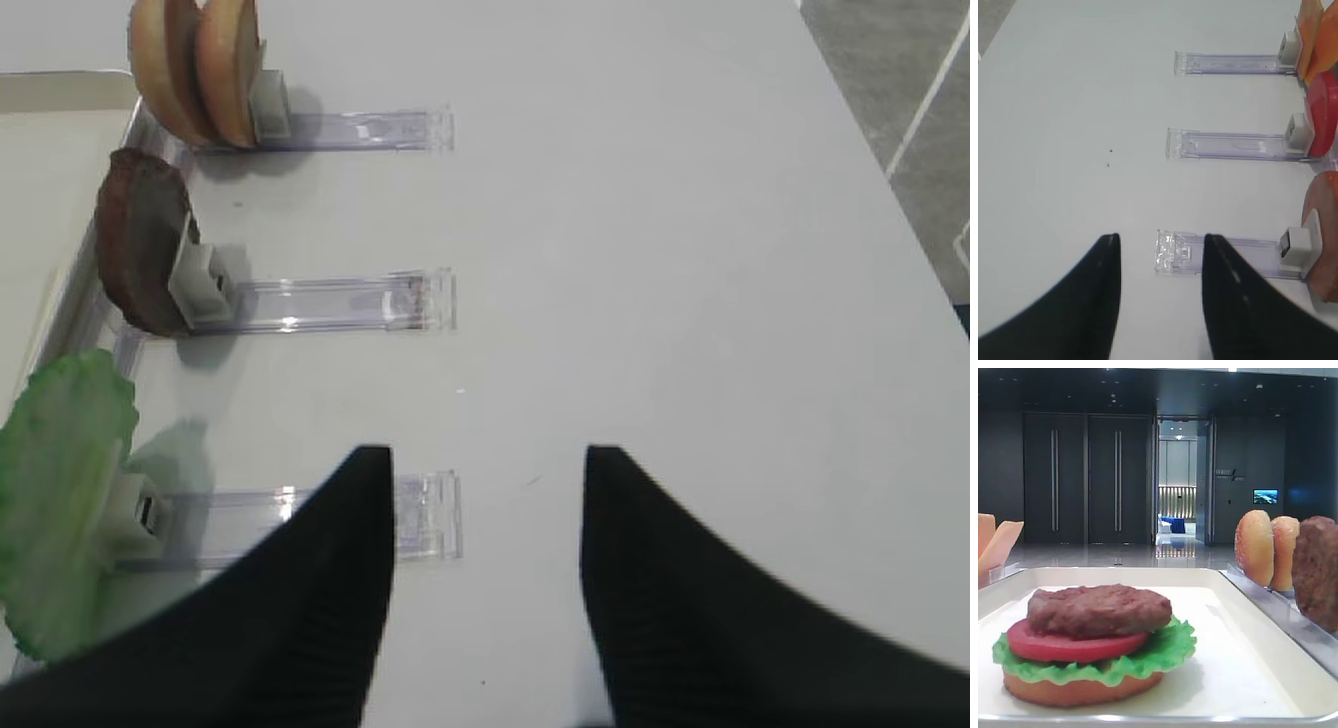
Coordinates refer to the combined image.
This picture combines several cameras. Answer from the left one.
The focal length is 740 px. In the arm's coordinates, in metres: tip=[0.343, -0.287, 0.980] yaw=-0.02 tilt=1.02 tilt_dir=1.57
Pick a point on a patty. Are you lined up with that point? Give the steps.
Patty: at (138, 250)
Going straight down, the gripper lands at: (497, 726)
Error right in the image ≈ -0.159 m
Error up in the image ≈ 0.179 m
Image right, in the arm's axes = (cos(yaw), sin(yaw)) = (cos(-0.02), sin(-0.02)) = (1.000, -0.020)
Image up, in the arm's axes = (-sin(yaw), cos(yaw)) = (0.020, 1.000)
Move = error right × image right + error up × image up = -0.159 × (1.000, -0.020) + 0.179 × (0.020, 1.000) = (-0.155, 0.182) m
Target = tip + move = (0.343, -0.287) + (-0.155, 0.182) = (0.188, -0.105) m
Distance to move = √((-0.155)² + 0.182²) = 0.239 m
Lined up (within 0.02 m)? 0.239 ≥ 0.02, so no
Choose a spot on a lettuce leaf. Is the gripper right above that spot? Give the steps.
Lettuce leaf: at (61, 486)
Going straight down, the gripper lands at: (497, 726)
Error right in the image ≈ -0.154 m
Error up in the image ≈ 0.065 m
Image right, in the arm's axes = (cos(yaw), sin(yaw)) = (cos(-0.02), sin(-0.02)) = (1.000, -0.020)
Image up, in the arm's axes = (-sin(yaw), cos(yaw)) = (0.020, 1.000)
Move = error right × image right + error up × image up = -0.154 × (1.000, -0.020) + 0.065 × (0.020, 1.000) = (-0.153, 0.068) m
Target = tip + move = (0.343, -0.287) + (-0.153, 0.068) = (0.190, -0.219) m
Distance to move = √((-0.153)² + 0.068²) = 0.167 m
Lined up (within 0.02 m)? 0.167 ≥ 0.02, so no
